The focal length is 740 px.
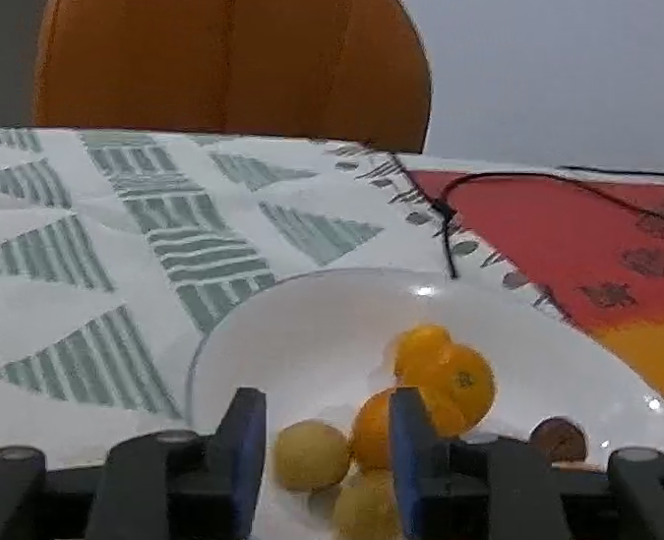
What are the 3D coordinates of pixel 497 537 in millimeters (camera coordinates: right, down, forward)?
(18, 30, 77)

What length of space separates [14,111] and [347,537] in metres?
1.64

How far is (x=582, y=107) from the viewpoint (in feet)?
3.41

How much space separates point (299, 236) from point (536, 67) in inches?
32.20

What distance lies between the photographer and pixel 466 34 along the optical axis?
124.9 centimetres

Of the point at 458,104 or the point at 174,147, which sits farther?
the point at 458,104

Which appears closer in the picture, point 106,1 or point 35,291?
point 35,291

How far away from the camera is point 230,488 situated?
97mm

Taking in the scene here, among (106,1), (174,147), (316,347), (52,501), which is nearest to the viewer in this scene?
(52,501)

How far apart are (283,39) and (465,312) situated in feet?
1.88

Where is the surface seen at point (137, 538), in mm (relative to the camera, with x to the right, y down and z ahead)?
(-21, 30, 75)

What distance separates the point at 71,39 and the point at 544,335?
0.51m

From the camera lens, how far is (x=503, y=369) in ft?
1.10

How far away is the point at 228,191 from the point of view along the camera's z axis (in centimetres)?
45.8

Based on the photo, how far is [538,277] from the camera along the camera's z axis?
48.8 centimetres

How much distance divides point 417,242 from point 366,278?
135mm

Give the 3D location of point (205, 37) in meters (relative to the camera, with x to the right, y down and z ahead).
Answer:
(-0.141, -0.256, 0.773)

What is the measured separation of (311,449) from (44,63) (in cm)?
50.8

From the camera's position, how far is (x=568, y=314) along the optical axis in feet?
1.49

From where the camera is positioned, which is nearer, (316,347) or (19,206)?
(316,347)

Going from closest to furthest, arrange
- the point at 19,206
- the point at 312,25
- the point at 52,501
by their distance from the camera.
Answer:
the point at 52,501 < the point at 19,206 < the point at 312,25

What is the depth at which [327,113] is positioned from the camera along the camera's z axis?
87.0 centimetres

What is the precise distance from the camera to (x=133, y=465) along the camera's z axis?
3.62 inches
